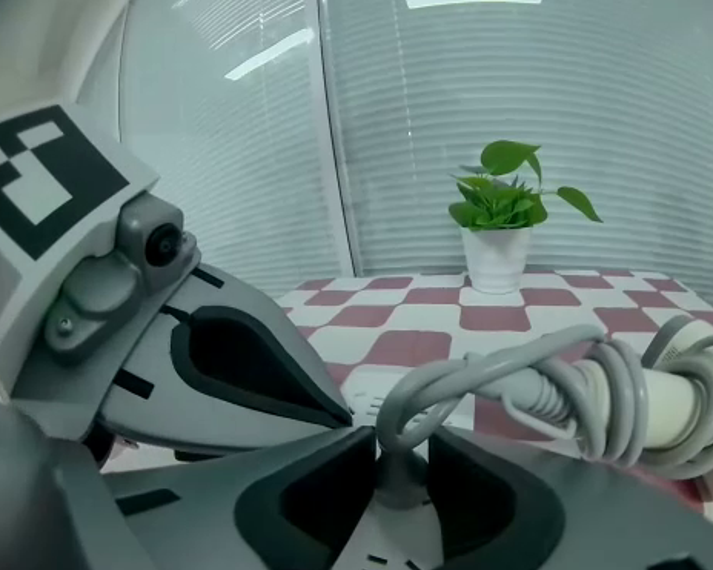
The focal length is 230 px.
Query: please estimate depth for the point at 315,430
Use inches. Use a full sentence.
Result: The point at 315,430 is at a depth of 3.6in.
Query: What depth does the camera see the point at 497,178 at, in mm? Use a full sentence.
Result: Looking through the camera, the point at 497,178 is about 301mm away.
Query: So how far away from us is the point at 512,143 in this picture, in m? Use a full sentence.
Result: The point at 512,143 has a depth from the camera of 0.238m.
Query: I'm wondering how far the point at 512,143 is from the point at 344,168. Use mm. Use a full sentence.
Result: Measured in 3D, the distance from the point at 344,168 to the point at 512,143 is 361mm.
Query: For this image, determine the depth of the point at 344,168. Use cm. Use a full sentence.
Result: The distance between the lens and the point at 344,168 is 51.2cm.
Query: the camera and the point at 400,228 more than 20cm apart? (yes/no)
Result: yes
